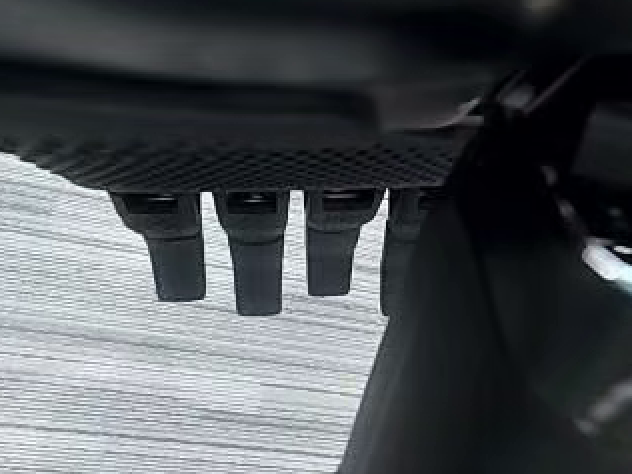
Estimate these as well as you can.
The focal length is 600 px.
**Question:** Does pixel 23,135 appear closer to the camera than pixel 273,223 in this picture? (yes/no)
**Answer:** yes

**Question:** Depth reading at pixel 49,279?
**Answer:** 22.7 inches

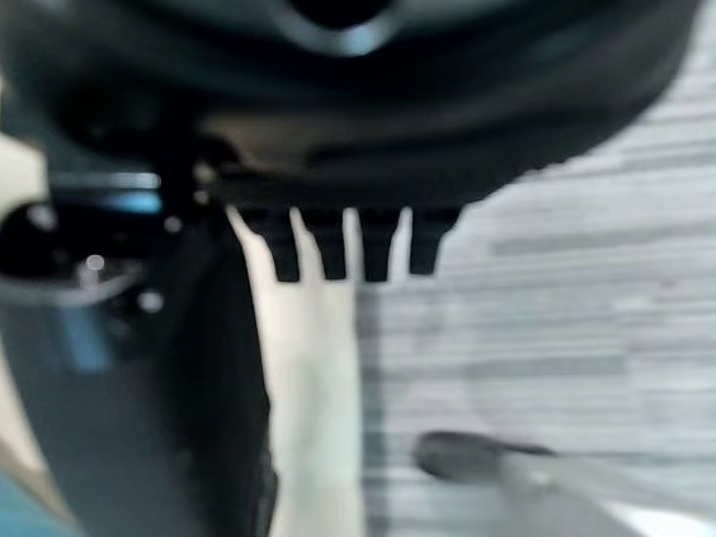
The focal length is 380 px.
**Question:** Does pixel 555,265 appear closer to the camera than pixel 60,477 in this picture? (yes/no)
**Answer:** no

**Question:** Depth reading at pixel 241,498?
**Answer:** 3.8 inches

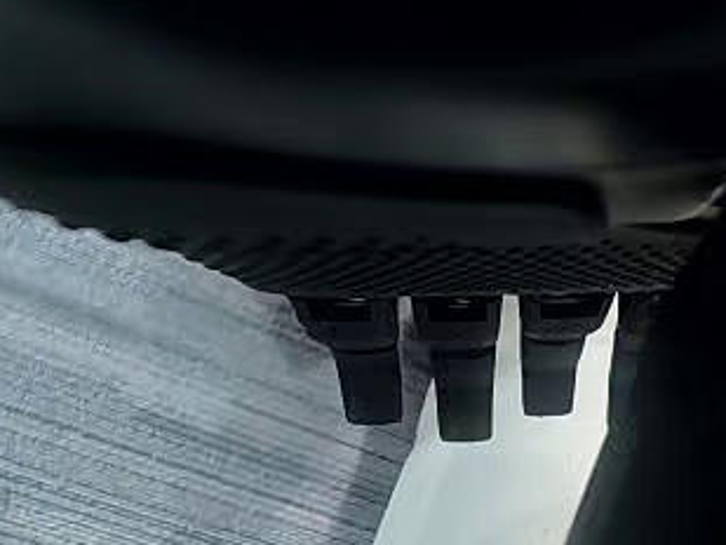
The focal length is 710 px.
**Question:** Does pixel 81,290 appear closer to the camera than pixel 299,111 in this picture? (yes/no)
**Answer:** no

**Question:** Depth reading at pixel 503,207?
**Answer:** 2.8 inches

